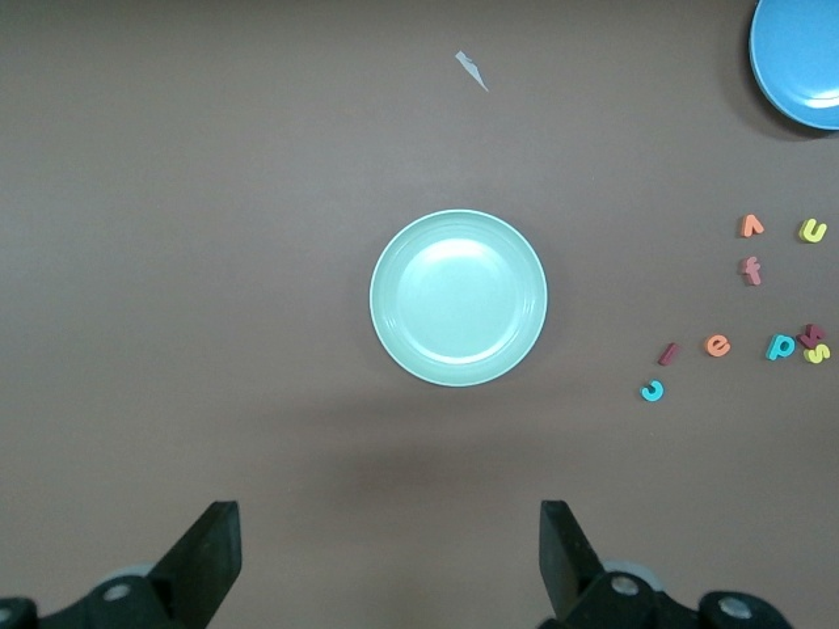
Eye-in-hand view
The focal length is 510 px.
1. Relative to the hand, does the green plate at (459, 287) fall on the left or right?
right
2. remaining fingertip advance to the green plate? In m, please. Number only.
0.427
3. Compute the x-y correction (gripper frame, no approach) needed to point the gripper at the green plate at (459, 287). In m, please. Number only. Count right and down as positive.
(0.051, -0.062)
